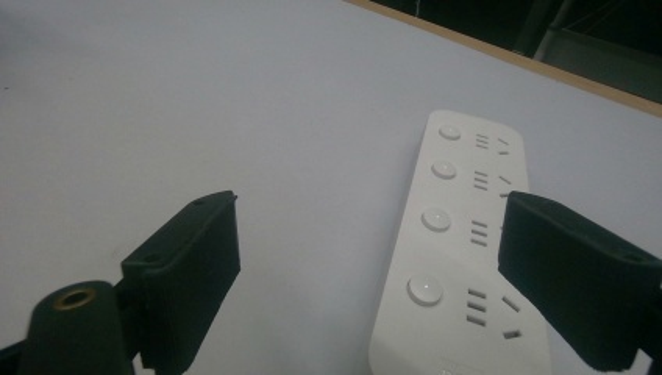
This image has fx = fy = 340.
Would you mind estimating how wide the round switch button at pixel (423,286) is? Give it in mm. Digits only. 14
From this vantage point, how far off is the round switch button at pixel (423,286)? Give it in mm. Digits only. 136
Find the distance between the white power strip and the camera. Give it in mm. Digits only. 126
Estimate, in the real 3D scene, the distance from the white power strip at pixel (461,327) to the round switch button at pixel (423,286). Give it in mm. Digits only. 20
